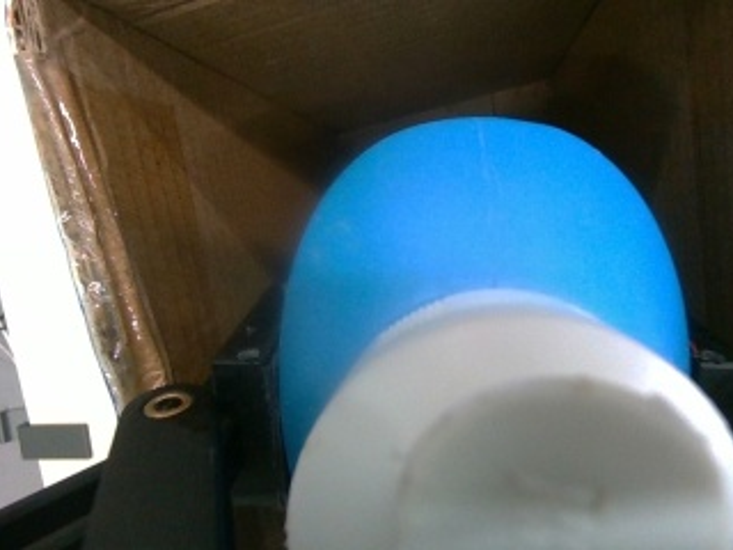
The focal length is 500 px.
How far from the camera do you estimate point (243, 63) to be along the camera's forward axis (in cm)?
11.3

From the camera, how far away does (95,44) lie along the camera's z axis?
79mm

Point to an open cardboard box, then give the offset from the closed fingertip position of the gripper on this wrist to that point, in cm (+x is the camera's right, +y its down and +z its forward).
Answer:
(131, 230), offset (-5.5, -1.5, -3.2)

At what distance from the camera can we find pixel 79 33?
7.6cm

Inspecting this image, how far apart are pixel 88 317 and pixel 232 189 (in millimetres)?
47

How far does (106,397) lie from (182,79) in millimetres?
245

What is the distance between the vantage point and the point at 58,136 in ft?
0.23

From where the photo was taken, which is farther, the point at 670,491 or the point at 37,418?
the point at 37,418

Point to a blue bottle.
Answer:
(484, 241)

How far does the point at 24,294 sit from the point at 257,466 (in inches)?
10.97

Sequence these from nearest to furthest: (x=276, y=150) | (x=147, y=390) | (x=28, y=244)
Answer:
1. (x=147, y=390)
2. (x=276, y=150)
3. (x=28, y=244)

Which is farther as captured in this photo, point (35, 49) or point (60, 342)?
point (60, 342)

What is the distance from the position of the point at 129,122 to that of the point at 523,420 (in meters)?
0.07

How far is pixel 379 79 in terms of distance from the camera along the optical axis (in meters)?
0.15

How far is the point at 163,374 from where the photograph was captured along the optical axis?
75mm

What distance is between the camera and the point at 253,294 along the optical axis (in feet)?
0.33

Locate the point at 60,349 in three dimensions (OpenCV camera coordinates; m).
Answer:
(-0.172, 0.042, 0.294)

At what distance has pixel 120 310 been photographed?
0.250ft

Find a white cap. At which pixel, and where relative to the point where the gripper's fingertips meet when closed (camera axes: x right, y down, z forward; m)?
(518, 459), offset (-0.002, 0.013, -0.059)

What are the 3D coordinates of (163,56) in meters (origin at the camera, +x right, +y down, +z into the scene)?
(-0.037, -0.041, 0.096)
